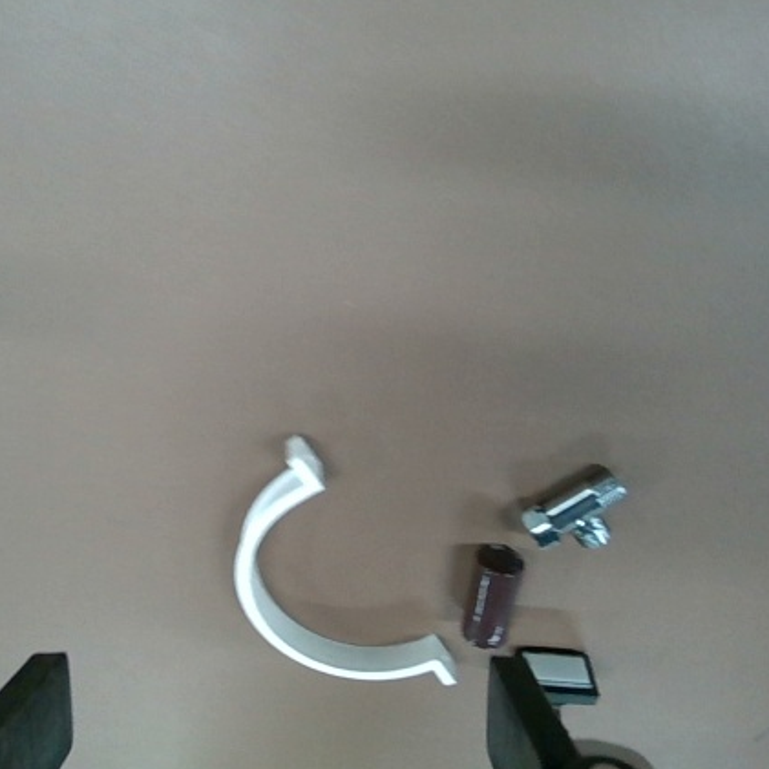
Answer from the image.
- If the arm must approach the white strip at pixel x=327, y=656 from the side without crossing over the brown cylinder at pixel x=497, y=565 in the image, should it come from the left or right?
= left
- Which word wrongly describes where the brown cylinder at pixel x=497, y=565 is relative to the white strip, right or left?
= left
